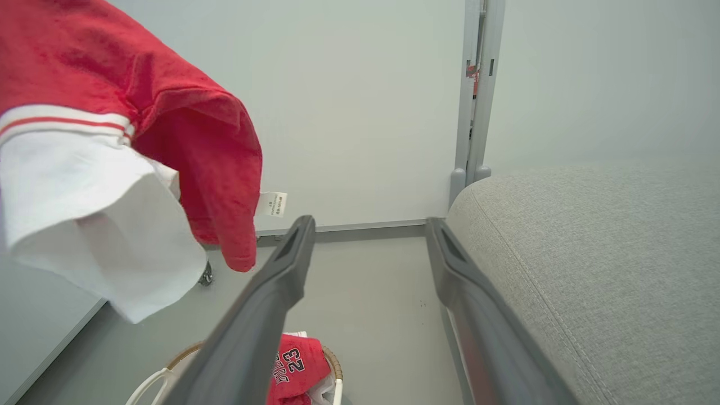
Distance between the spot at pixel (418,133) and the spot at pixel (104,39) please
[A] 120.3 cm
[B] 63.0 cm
B

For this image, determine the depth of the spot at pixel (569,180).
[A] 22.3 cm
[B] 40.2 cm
B

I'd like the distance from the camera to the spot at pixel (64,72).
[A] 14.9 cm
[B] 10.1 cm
A

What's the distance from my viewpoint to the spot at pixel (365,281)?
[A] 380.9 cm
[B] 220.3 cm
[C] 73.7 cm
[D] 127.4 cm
C

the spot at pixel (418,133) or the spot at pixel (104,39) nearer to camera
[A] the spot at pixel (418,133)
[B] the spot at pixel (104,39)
B

